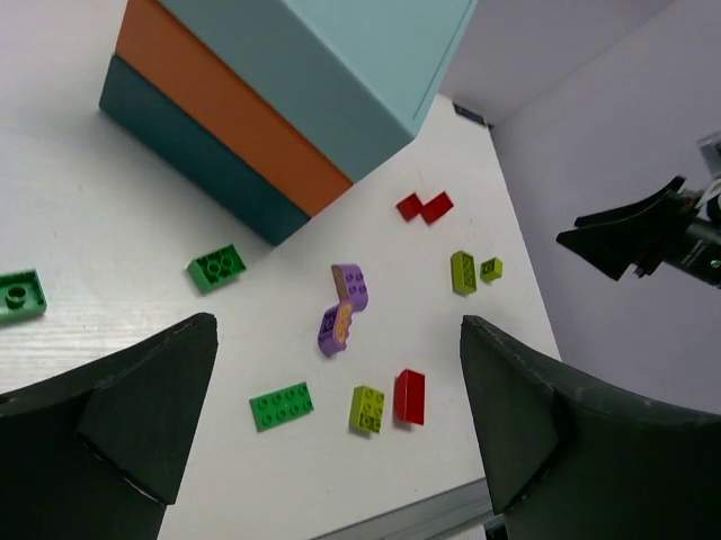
Query: The yellow-green brick near column 367, row 408 is further than the chest near column 259, row 101 by how much?
Result: 12.6 cm
Query: Report the point-to-point distance between the yellow-green brick near column 367, row 408 and the spot at pixel column 471, row 284.
Result: 29.6 cm
Query: how far away is the green plate near column 282, row 405 from the camera in this shot
Result: 44.6 cm
Query: How long would a straight line from the green plate near column 282, row 405 to the chest near column 259, row 101 be?
Result: 28.7 cm
Query: I need to know which of the purple brick near column 352, row 284 and the spot at pixel column 527, row 131 is farther from the camera.
Result: the spot at pixel column 527, row 131
Query: depth from camera for the spot at pixel column 530, row 284
Result: 85.1 cm
Query: How much deeper does the spot at pixel column 471, row 284 sit in the image than the spot at pixel column 47, row 314?
Result: 33.7 cm
